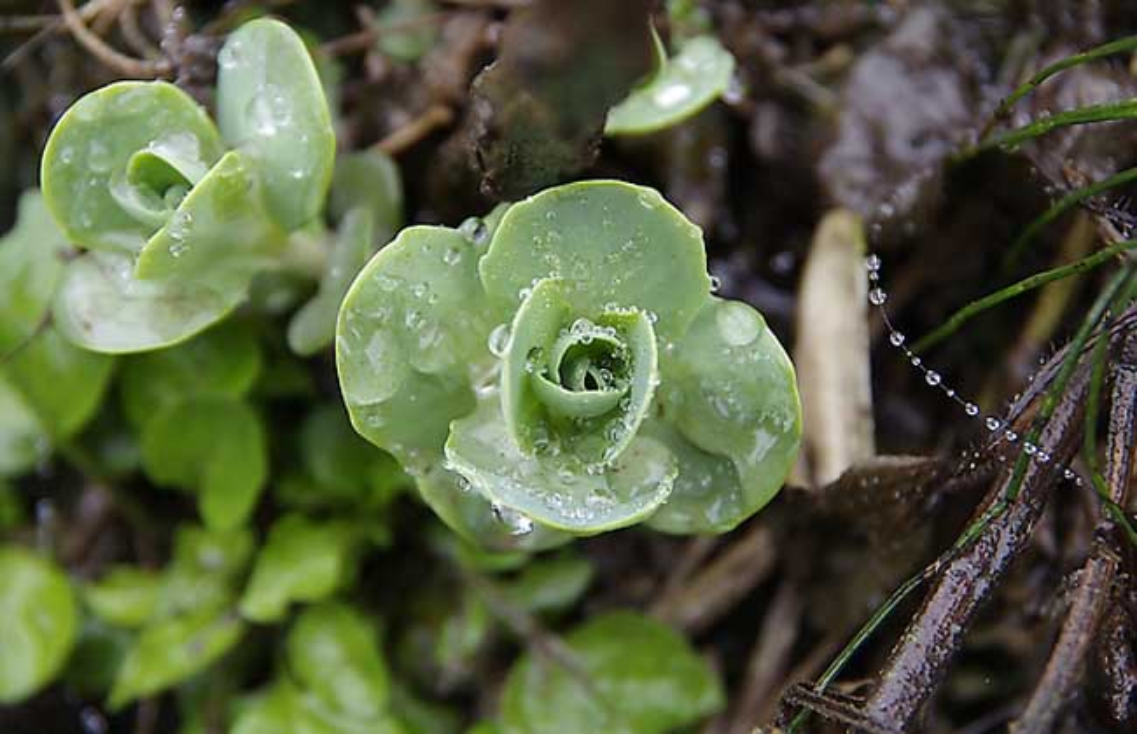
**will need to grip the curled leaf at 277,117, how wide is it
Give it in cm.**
1.1 cm.

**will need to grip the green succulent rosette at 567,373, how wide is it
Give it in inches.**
1.7 in.

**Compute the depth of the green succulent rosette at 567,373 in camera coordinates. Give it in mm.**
176 mm.

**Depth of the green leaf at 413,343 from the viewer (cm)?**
17.9 cm.

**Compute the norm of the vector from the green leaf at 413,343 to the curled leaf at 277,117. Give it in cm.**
2.8 cm.

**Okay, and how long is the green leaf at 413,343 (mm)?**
22 mm.

